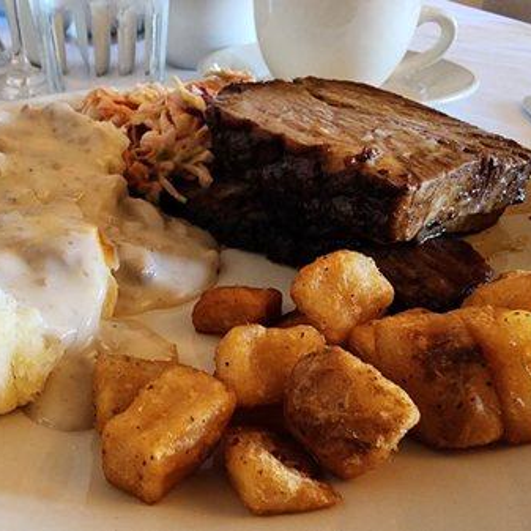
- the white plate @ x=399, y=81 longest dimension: 13.4 cm
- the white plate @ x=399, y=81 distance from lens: 63.7 cm
